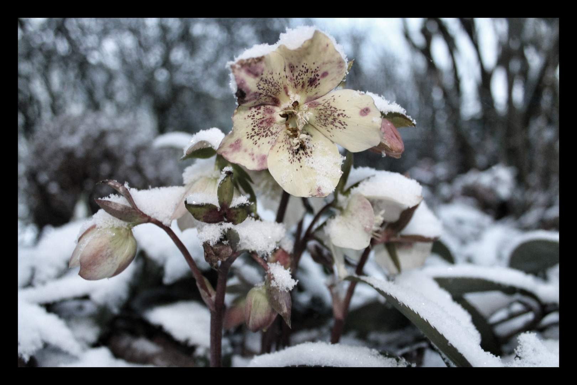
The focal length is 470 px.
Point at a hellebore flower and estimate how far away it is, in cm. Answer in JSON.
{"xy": [298, 113], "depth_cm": 18.8}
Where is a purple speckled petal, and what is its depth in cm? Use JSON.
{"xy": [347, 119], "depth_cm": 18.1}
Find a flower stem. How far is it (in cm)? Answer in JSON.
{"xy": [218, 312], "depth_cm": 19.2}
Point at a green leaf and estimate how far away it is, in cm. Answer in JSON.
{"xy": [422, 326], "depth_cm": 17.8}
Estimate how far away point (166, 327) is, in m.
0.268
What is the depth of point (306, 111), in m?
0.191
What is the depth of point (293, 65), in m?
0.176
